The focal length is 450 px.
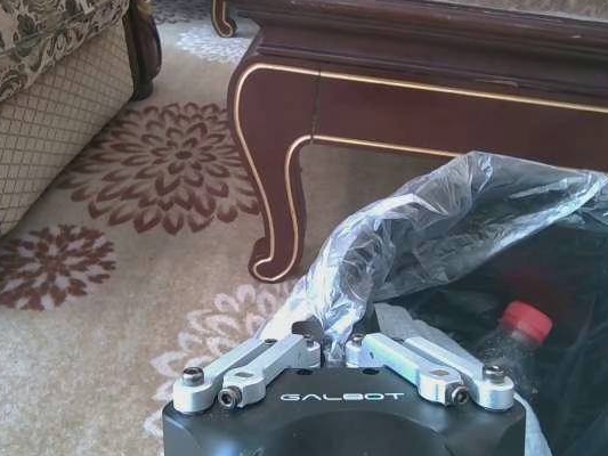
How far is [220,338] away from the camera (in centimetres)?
73.1

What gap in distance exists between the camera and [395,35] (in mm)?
516

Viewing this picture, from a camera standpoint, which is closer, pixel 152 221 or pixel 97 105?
pixel 152 221

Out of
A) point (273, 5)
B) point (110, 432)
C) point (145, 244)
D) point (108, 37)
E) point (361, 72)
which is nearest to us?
point (273, 5)

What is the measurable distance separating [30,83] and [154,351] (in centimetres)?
48.3

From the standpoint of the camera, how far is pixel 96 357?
0.68m

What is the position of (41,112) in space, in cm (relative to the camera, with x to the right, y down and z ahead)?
(-49.5, -21.9, 84.0)

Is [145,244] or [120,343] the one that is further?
[145,244]

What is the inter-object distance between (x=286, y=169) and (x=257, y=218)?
311 mm

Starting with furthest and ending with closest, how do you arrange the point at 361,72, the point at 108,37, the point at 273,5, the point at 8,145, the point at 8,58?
the point at 108,37 → the point at 8,145 → the point at 8,58 → the point at 361,72 → the point at 273,5

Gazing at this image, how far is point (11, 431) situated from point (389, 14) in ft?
2.30

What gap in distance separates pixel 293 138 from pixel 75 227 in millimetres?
530

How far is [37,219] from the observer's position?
2.959 feet

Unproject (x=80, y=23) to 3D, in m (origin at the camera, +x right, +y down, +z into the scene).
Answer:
(-0.408, -0.374, 0.812)

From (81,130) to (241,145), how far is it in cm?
54.9

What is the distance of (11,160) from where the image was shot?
77.8cm

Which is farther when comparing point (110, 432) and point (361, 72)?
point (110, 432)

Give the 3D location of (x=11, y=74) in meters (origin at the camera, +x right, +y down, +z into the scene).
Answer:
(-0.448, -0.236, 0.683)

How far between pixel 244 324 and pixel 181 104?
2.676 feet

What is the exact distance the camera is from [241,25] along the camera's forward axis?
1867 millimetres

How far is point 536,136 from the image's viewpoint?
590 millimetres

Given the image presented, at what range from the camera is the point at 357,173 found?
1.13 metres

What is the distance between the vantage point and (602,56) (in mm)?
496
